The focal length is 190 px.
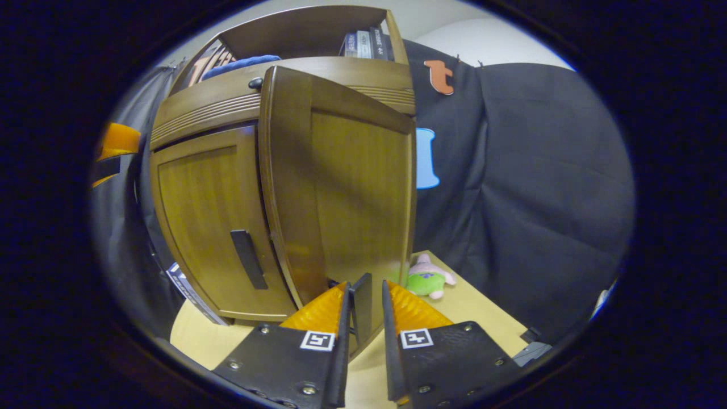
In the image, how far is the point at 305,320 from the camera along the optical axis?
0.084m

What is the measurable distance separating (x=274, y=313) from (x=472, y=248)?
1.092 metres

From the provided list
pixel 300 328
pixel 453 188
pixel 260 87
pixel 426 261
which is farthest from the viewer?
pixel 453 188

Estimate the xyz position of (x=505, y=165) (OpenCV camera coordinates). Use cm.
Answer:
(71.9, -24.7, 68.6)

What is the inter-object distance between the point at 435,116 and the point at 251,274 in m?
0.906

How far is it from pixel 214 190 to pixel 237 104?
16.2 centimetres

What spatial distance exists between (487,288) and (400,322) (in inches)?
45.13

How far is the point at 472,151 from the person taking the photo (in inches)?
30.49

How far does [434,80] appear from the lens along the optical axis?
61.7 cm

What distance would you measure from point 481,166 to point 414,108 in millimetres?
760

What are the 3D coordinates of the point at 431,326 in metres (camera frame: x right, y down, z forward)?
(0.038, 0.074, 0.075)

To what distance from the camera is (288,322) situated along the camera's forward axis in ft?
0.263

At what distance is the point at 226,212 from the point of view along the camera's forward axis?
239mm

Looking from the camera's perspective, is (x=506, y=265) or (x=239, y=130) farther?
(x=506, y=265)

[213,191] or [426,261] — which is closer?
[213,191]

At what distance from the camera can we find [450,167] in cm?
76.2

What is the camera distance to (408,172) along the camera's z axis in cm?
32.6

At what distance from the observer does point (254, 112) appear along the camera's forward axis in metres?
0.203

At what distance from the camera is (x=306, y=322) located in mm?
83

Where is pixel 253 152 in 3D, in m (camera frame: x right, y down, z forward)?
(-0.168, -0.097, 0.227)

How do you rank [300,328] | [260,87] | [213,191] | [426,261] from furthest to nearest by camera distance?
[426,261], [213,191], [260,87], [300,328]

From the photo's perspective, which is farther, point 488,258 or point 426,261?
point 488,258

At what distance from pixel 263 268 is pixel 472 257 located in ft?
3.702
